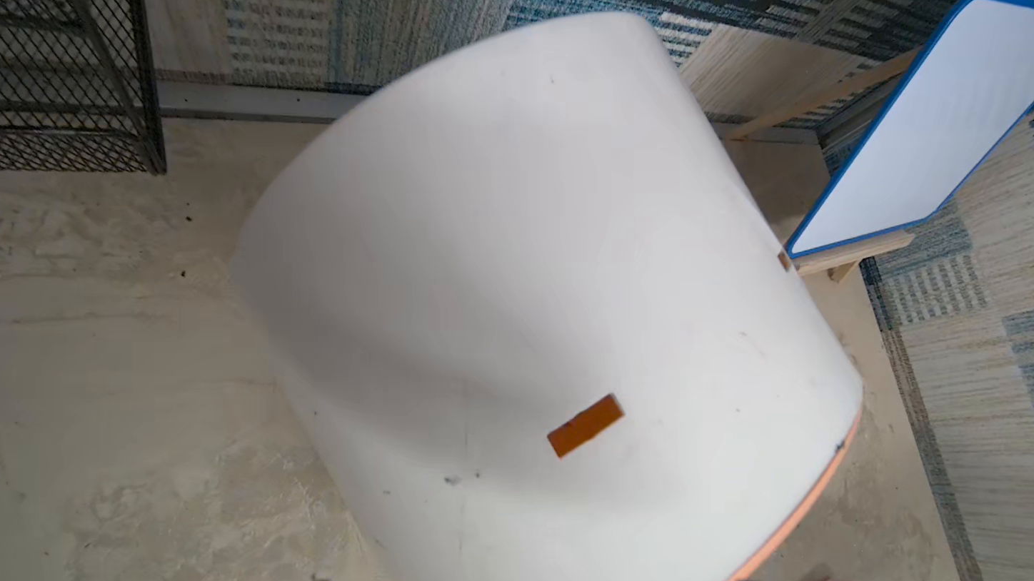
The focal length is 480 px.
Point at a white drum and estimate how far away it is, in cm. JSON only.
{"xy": [510, 253], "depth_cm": 14.0}
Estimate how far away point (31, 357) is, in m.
0.266
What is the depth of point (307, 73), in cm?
37.4
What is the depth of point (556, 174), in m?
0.144
